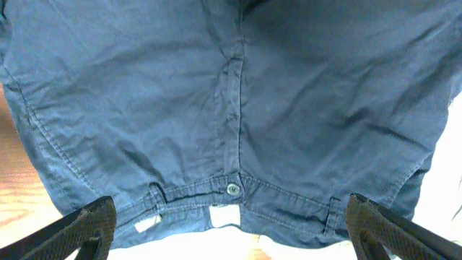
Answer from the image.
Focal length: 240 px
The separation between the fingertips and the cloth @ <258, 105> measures 18.0 cm.
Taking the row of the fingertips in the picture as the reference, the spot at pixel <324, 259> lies below it.
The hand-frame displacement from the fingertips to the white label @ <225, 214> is 0.5 cm to the left, 15.0 cm down and 15.3 cm forward.
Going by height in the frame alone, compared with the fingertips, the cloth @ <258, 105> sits higher.
